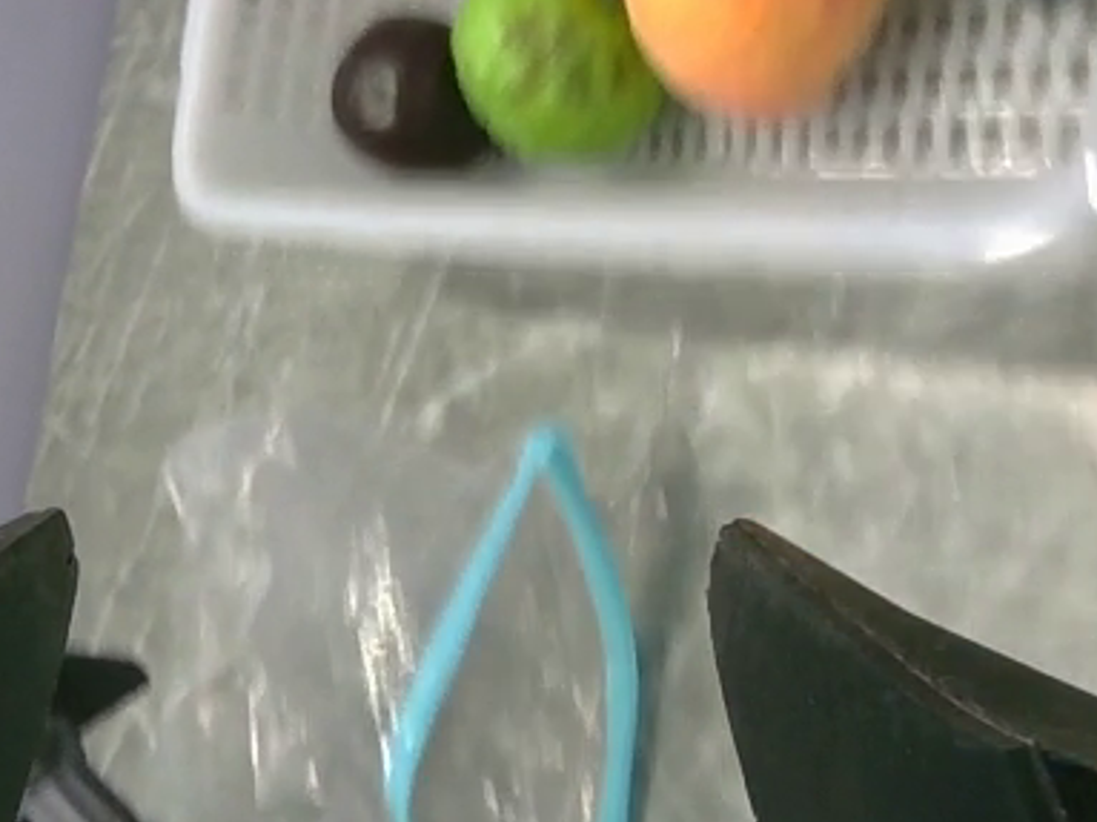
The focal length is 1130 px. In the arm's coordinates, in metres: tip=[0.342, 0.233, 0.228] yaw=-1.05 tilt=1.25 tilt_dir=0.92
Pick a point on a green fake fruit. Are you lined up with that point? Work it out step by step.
Green fake fruit: at (557, 81)
Where the gripper would land if lowered vertically: (1043, 582)
Error right in the image ≈ -0.097 m
Error up in the image ≈ 0.150 m
Image right, in the arm's axes = (cos(yaw), sin(yaw)) = (cos(-1.05), sin(-1.05)) = (0.498, -0.867)
Image up, in the arm's axes = (-sin(yaw), cos(yaw)) = (0.867, 0.498)
Move = error right * image right + error up * image up = -0.097 * (0.498, -0.867) + 0.150 * (0.867, 0.498) = (0.082, 0.159) m
Goal = tip + move = (0.342, 0.233) + (0.082, 0.159) = (0.424, 0.392) m
Length of the move = sqrt(0.082^2 + 0.159^2) = 0.179 m
Lined up (within 0.02 m)? 0.179 >= 0.02, so no
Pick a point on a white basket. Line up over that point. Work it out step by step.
White basket: at (1003, 124)
Where the gripper would land if lowered vertically: (1043, 582)
Error right in the image ≈ 0.003 m
Error up in the image ≈ 0.123 m
Image right, in the arm's axes = (cos(yaw), sin(yaw)) = (cos(-1.05), sin(-1.05)) = (0.498, -0.867)
Image up, in the arm's axes = (-sin(yaw), cos(yaw)) = (0.867, 0.498)
Move = error right * image right + error up * image up = 0.003 * (0.498, -0.867) + 0.123 * (0.867, 0.498) = (0.108, 0.059) m
Goal = tip + move = (0.342, 0.233) + (0.108, 0.059) = (0.450, 0.292) m
Length of the move = sqrt(0.108^2 + 0.059^2) = 0.123 m
Lined up before the move (within 0.02 m)? 0.123 >= 0.02, so no
